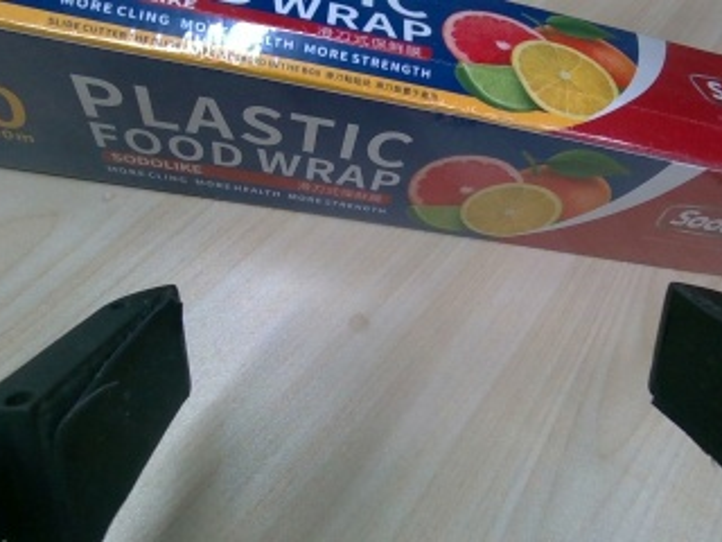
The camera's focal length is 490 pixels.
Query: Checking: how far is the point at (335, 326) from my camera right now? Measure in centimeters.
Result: 14.4 centimeters
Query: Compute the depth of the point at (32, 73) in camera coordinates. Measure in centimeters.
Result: 11.5 centimeters
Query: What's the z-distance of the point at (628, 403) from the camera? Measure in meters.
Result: 0.153 meters
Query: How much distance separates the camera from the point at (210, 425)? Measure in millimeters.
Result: 125 millimeters
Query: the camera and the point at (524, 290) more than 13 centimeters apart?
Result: yes
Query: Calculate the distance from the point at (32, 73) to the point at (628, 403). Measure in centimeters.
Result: 18.8 centimeters
